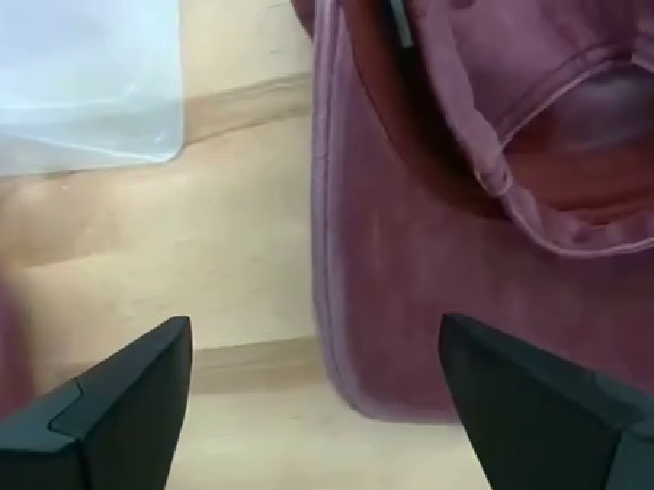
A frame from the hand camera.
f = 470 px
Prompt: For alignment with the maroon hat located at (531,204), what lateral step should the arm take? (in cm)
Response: Right: 6.8 cm

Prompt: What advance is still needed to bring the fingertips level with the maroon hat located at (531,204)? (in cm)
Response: 4.9 cm

